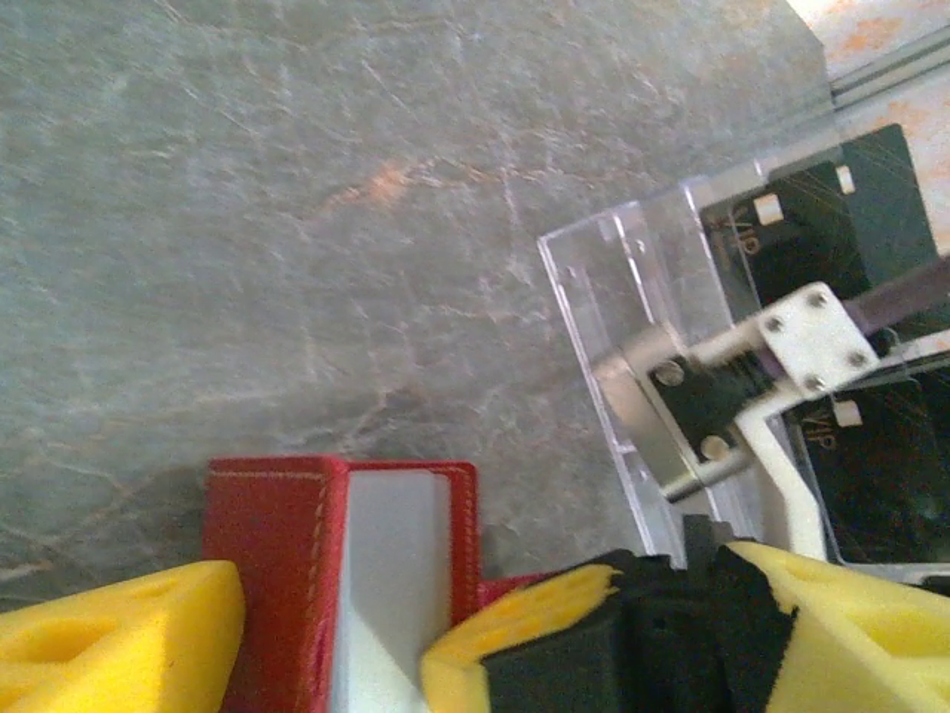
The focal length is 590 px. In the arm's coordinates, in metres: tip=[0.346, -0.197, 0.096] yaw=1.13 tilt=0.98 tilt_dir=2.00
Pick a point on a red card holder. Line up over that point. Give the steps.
Red card holder: pixel (285, 669)
Going straight down, the gripper lands at: (258, 548)
Offset right in the picture ≈ -0.016 m, after correcting for the viewing angle (in raw pixels, the point is right of the landing spot)
Offset up in the picture ≈ -0.017 m
Picture right, in the arm's axes = (cos(yaw), sin(yaw)) = (cos(1.13), sin(1.13)) = (0.427, 0.904)
Picture up, in the arm's axes = (-sin(yaw), cos(yaw)) = (-0.904, 0.427)
Move = offset right × picture right + offset up × picture up = -0.016 × (0.427, 0.904) + (-0.017) × (-0.904, 0.427) = (0.009, -0.022) m
Target = tip + move = (0.346, -0.197) + (0.009, -0.022) = (0.355, -0.219) m
Distance to move = √(0.009² + (-0.022)²) = 0.024 m
Lined up to begin with (within 0.02 m)? 0.024 ≥ 0.02, so no
